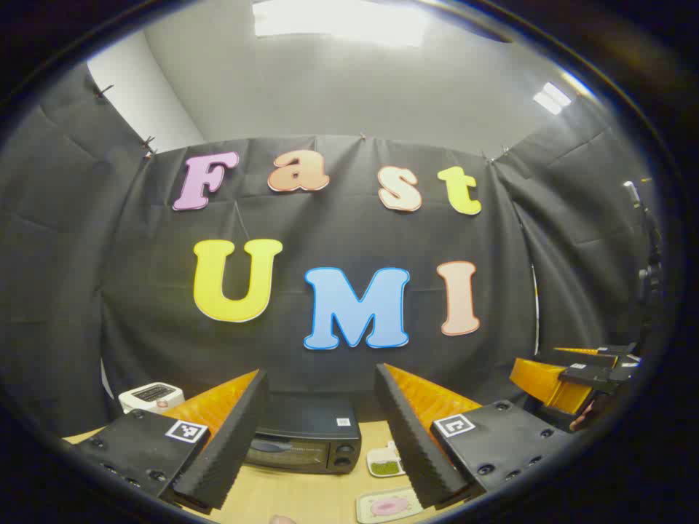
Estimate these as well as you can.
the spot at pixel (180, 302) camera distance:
68.9 cm
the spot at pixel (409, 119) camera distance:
217.6 cm
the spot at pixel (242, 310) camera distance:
72.5 cm
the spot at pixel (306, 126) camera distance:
237.8 cm
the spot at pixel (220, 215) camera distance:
84.2 cm
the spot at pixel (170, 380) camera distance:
60.4 cm
